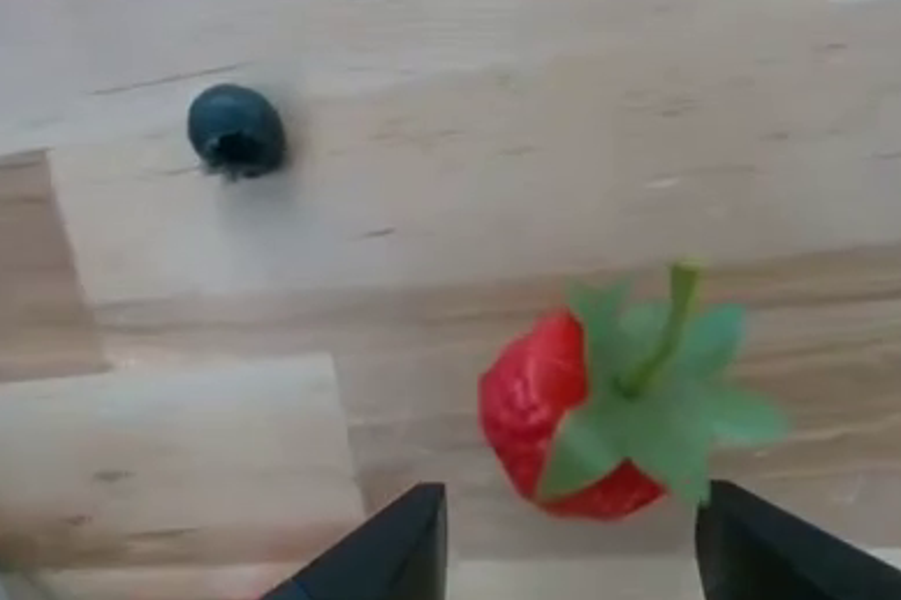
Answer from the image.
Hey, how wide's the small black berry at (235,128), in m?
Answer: Roughly 0.014 m.
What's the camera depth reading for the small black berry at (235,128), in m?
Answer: Roughly 0.121 m.
